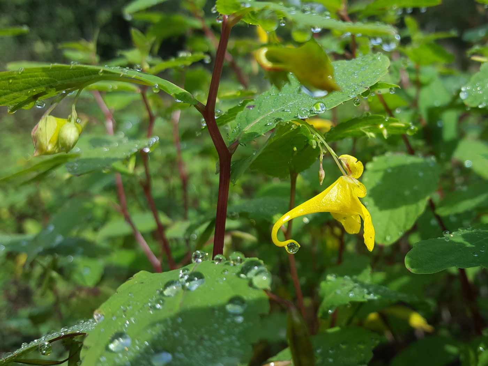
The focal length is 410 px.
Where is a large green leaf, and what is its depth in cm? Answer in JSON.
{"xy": [302, 101], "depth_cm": 12.1}
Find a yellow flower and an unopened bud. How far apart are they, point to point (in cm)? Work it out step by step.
Yellow flower: pixel (335, 206), depth ≈ 11.1 cm
Unopened bud: pixel (47, 135), depth ≈ 11.8 cm
Offset across the image ≈ 8.4 cm
Depth offset = 11.8 - 11.1 = 0.7 cm
Distance = √(offset across the image² + depth offset²) = √(8.4² + 0.7²) = 8.4 cm
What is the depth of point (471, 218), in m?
0.181
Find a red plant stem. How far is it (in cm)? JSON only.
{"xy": [219, 142], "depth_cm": 11.2}
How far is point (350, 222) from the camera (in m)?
0.114
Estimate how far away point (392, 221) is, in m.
0.150
